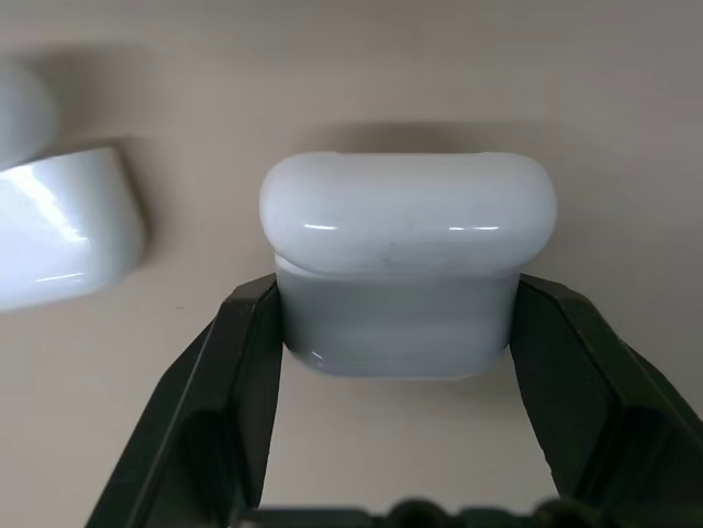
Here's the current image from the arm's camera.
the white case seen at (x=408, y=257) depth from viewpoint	7.2 centimeters.
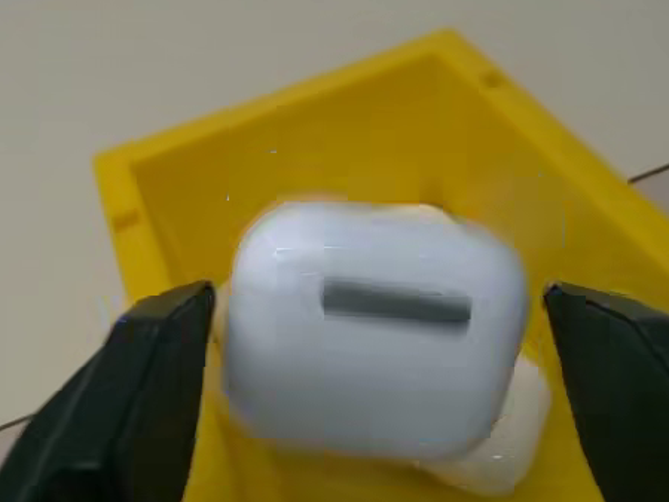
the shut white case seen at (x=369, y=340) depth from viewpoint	9.0 centimeters.
